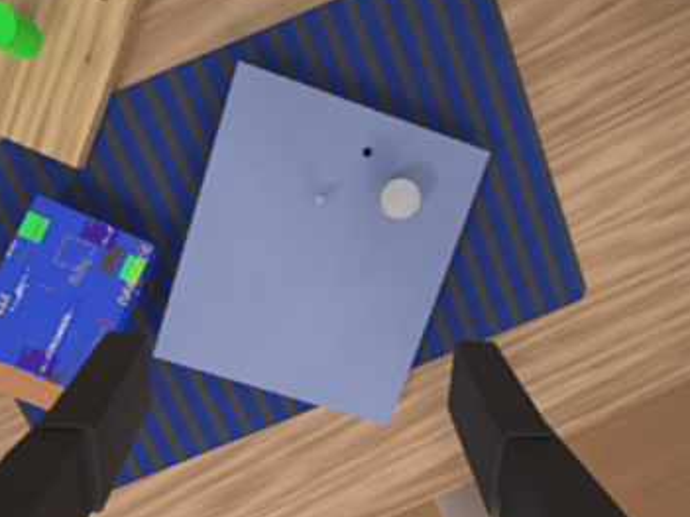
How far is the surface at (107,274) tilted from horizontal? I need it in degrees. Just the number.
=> 20
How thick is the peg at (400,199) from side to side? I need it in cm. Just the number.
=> 2.4
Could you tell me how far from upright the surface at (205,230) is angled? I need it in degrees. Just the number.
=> 90
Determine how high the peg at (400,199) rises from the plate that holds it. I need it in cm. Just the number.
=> 2.7
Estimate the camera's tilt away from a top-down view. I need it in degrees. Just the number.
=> 8
